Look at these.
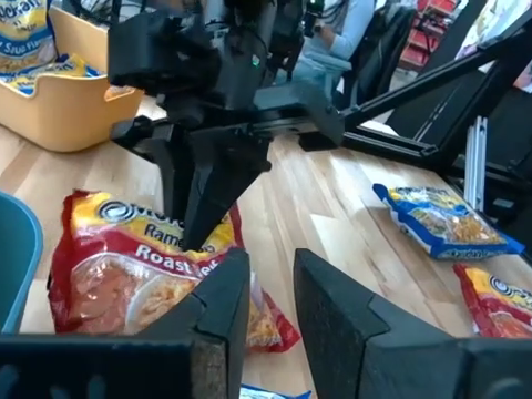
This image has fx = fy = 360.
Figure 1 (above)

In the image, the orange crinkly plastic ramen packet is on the left.
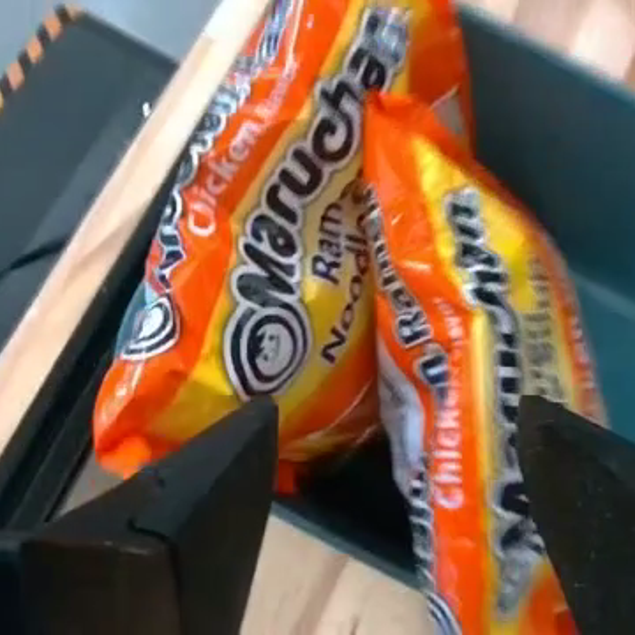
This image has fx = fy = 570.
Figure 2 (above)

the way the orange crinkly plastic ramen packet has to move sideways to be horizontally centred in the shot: left.
